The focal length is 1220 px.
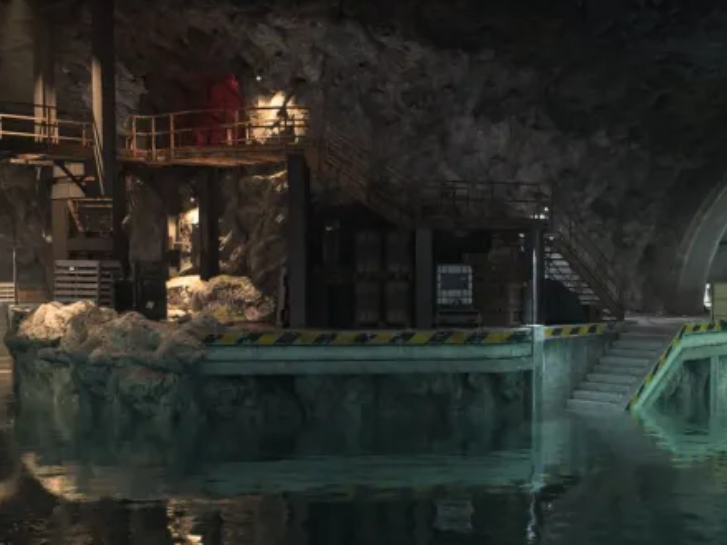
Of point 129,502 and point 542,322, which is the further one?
point 542,322

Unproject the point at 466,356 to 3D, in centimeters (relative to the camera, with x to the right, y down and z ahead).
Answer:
(220, 180, 2591)

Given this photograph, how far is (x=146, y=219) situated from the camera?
1608 inches

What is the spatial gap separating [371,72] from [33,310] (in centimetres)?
1060

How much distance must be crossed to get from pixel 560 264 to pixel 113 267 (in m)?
11.7

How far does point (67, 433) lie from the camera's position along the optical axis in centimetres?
2449

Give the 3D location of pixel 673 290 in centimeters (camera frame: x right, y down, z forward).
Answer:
(989, 57, 3833)

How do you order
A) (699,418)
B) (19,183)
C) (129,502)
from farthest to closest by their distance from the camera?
(19,183), (699,418), (129,502)

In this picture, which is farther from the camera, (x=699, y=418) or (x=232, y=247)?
(x=232, y=247)

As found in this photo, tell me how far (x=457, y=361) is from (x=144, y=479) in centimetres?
856

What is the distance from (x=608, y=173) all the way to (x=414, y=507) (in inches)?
812

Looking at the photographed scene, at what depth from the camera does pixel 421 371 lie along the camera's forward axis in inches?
1023

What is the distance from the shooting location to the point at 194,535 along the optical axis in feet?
51.3

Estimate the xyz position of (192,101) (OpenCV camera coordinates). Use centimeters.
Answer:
(-517, -522, 3874)

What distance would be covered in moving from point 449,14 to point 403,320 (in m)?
7.94

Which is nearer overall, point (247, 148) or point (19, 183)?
point (247, 148)

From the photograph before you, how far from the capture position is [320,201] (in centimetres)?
3092

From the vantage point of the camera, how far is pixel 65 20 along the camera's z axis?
3750cm

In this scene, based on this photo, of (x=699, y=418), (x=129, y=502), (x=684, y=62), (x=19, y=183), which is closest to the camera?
(x=129, y=502)

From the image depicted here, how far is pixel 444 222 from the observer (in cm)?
2949

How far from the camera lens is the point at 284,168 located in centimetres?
3302

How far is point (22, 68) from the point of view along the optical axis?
4403cm

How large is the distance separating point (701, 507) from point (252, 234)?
2139 cm
